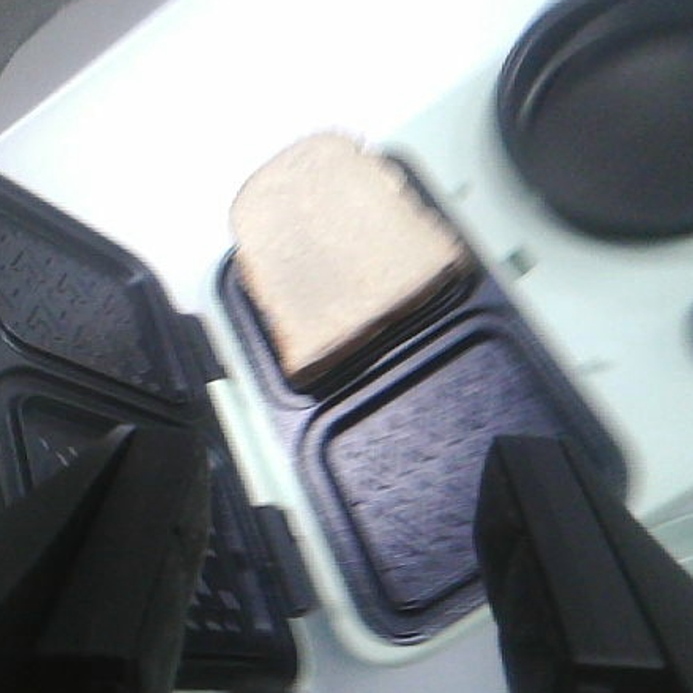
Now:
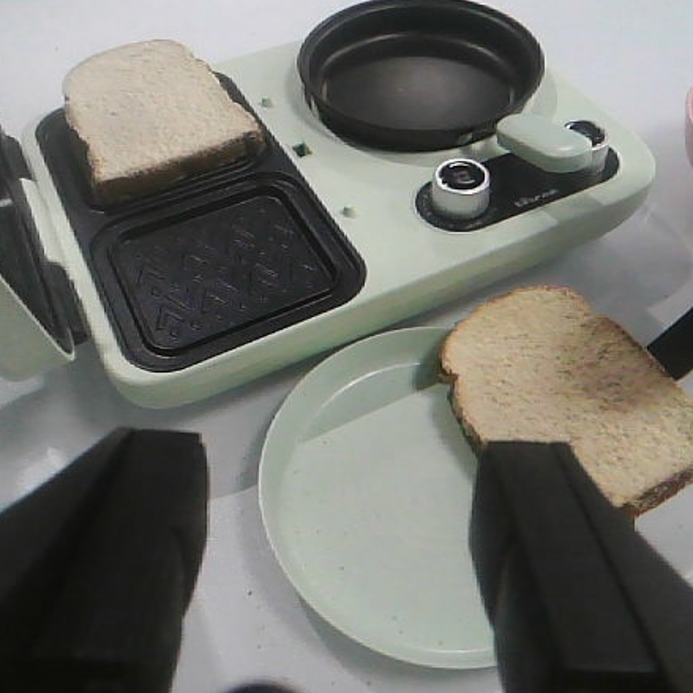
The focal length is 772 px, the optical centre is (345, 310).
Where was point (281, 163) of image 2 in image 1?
[498, 292]
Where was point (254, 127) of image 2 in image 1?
[453, 253]
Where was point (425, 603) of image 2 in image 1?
out of view
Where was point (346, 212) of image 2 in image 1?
[596, 364]
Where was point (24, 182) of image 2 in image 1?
[214, 387]
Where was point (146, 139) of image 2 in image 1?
[331, 293]
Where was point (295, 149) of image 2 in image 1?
[513, 259]
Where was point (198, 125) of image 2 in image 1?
[385, 260]
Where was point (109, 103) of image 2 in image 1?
[282, 243]
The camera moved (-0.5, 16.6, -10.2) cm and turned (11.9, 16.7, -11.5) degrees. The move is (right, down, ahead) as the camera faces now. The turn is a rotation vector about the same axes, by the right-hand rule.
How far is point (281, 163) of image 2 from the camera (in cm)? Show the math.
In image 1: (498, 292)
Lens distortion: small
Corrected for the turn = (498, 292) rotated by (-11.9, -16.7, 11.5) degrees = (256, 462)
Disparity in y = 462 - 163 = 299 px
Pixels from centre = 462 - 310 = 152 px
Depth = (focal length * move down - pixels from centre * move ahead) / disparity = (772 * 16.6 - 152 * (-10.2)) / 299 = (12815.2 - (-1550.4)) / 299 = 14365.6 / 299 = 48.0 cm
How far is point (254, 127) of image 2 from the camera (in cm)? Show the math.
In image 1: (453, 253)
Lens distortion: small
Corrected for the turn = (453, 253) rotated by (-11.9, -16.7, 11.5) degrees = (220, 414)
Disparity in y = 414 - 127 = 287 px
Pixels from centre = 414 - 310 = 104 px
Depth = (focal length * move down - pixels from centre * move ahead) / disparity = (772 * 16.6 - 104 * (-10.2)) / 287 = (12815.2 - (-1060.8)) / 287 = 13876 / 287 = 48.3 cm
